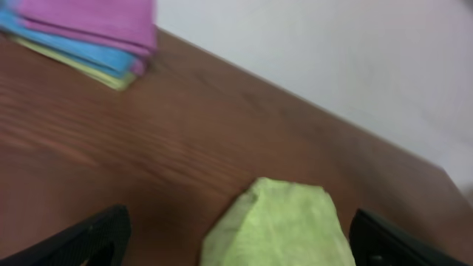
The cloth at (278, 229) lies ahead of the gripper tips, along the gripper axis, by 16.5 cm.
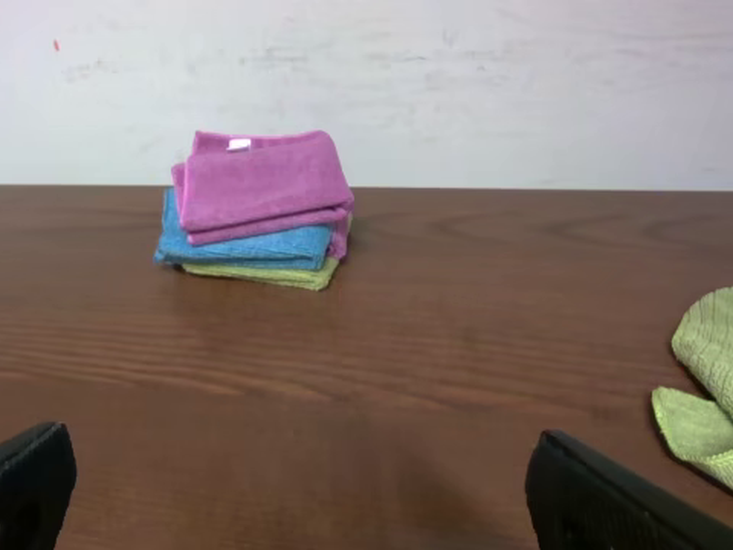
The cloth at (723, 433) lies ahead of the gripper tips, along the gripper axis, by 14.4 cm.
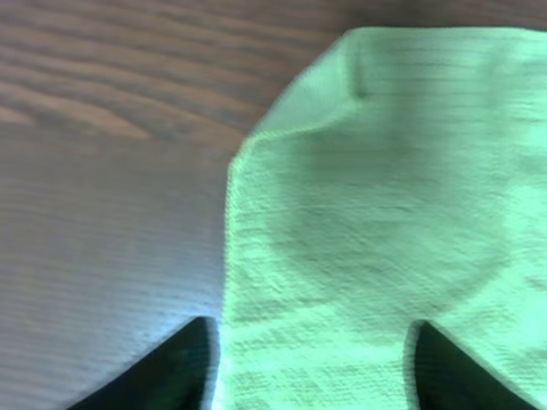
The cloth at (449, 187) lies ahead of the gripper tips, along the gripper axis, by 10.6 cm.
